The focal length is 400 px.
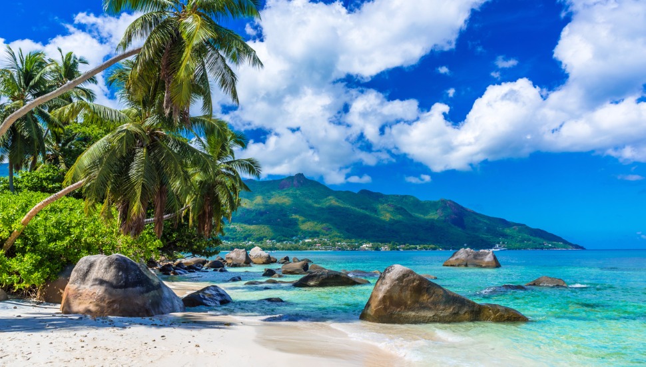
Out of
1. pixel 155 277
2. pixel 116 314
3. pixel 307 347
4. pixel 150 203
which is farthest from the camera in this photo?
pixel 150 203

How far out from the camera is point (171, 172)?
52.3ft

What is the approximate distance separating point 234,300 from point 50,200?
810 centimetres

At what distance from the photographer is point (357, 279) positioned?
81.8 ft

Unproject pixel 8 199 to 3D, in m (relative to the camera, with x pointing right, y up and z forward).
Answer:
(-11.18, -0.58, 14.34)

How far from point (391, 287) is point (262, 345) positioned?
5496mm

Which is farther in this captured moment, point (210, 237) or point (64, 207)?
point (210, 237)

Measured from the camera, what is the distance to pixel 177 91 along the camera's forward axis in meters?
13.1

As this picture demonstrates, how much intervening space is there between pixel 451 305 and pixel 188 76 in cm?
1071

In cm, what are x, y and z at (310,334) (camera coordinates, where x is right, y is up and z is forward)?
(-32, -371, 994)

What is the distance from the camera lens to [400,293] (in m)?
12.3

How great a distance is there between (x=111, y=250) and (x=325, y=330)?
7.98 meters

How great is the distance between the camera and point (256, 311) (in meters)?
14.2

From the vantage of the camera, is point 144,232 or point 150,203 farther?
point 150,203

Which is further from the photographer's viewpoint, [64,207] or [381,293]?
[64,207]

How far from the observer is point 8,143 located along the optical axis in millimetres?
28812

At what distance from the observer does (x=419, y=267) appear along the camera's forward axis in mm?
49750

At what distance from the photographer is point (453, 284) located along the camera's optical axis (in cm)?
2700

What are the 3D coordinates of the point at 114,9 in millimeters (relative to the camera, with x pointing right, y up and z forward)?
(-7019, 5832, 13570)

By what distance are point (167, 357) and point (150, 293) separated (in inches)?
197

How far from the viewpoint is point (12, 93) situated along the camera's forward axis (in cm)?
2708

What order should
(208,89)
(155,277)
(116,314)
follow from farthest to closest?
(208,89) > (155,277) > (116,314)

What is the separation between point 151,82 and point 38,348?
37.9 feet
